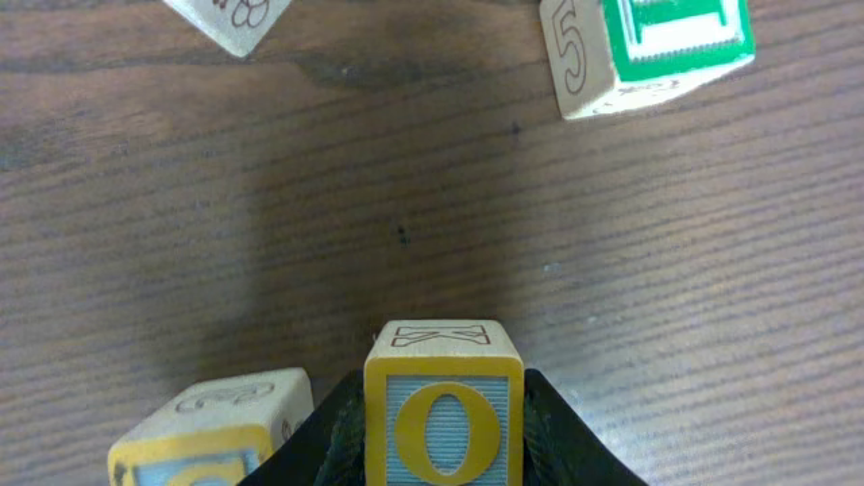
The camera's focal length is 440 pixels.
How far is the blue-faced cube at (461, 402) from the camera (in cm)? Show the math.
Actual size ~ 2.9 cm
Edges: (366, 402), (523, 402)
Apparent size = 523 - 366 = 157 px
Depth = focal length * actual size / apparent size = 440 * 2.9 / 157 = 8.1 cm
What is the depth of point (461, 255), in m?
0.111
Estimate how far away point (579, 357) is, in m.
0.114
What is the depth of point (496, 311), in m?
0.112
